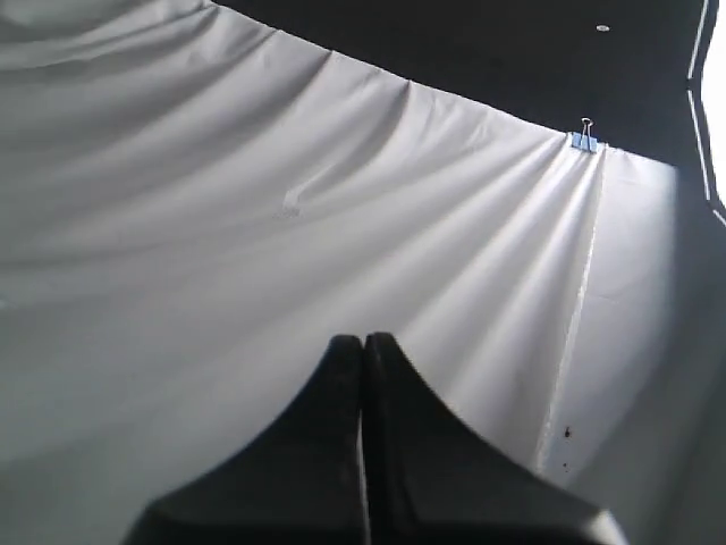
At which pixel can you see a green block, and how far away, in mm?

Not in the image

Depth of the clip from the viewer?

1021 millimetres

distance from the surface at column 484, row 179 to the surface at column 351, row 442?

934 millimetres

